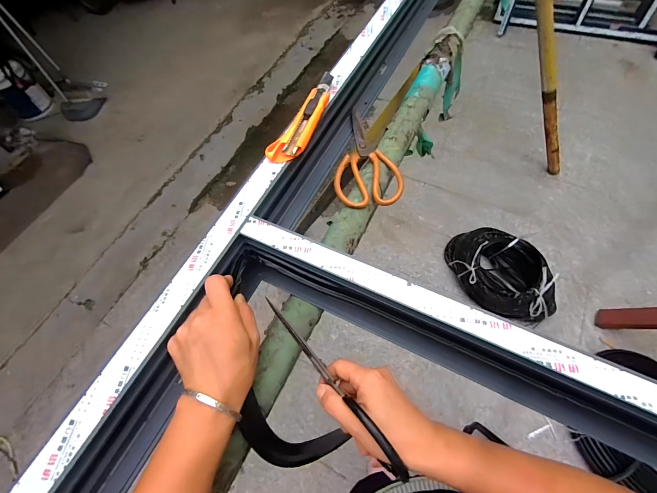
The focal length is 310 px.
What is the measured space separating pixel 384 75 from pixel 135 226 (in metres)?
1.600

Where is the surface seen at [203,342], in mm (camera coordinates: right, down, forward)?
(-120, 92, 301)

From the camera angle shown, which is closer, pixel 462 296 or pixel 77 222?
pixel 462 296

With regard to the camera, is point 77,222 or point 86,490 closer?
point 86,490

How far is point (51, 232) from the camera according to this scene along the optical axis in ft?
5.262

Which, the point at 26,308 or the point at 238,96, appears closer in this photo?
the point at 26,308

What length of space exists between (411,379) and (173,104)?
2.266 meters

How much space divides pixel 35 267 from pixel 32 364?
0.454 meters

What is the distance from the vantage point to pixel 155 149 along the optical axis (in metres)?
1.979

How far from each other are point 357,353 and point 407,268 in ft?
1.595

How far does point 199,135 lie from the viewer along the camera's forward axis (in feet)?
6.768

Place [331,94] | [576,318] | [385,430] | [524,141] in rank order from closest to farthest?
1. [385,430]
2. [331,94]
3. [576,318]
4. [524,141]

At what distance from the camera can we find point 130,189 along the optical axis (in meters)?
1.788

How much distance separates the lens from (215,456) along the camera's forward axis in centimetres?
28.4

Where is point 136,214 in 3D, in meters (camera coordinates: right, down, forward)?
(-1.056, -0.175, 1.726)

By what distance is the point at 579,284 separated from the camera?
56.52 inches

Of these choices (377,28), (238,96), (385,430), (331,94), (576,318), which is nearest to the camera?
(385,430)

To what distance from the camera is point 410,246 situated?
163.6cm

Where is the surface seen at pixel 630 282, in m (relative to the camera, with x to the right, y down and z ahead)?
(1.415, 0.170, 1.475)

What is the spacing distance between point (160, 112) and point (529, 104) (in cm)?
242.8

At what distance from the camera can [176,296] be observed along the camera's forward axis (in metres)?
0.344

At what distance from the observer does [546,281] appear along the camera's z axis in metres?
1.320

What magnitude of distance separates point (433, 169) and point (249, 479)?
5.735 ft
